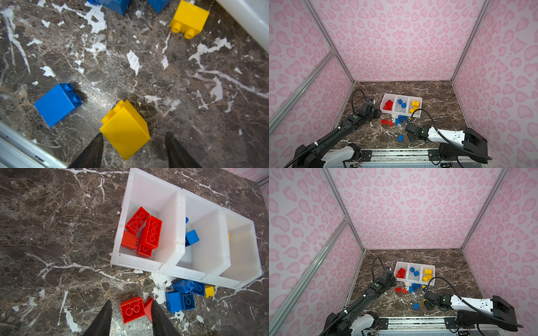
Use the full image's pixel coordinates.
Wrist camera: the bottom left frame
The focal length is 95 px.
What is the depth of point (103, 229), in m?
0.228
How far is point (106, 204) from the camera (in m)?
0.244
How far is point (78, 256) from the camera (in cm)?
20.3
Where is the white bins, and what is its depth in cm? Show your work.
Location: (146, 263)
Endpoints: (144, 270), (162, 180)
Span in the image = sqrt((162 - 144)^2 + (270 - 180)^2) = 92 px
Real span: about 18.4 cm
Distance from the camera = focal length * real span / span in the image = 95 * 18.4 / 92 = 19.0 cm
